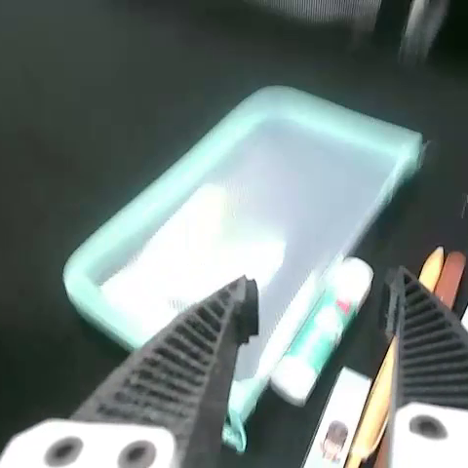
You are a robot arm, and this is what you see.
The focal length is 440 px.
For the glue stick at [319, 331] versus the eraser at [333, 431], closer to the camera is the eraser.
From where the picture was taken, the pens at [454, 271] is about 27.5 cm away.
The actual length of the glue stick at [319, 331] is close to 9.5 cm.
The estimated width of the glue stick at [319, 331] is 2.1 cm.
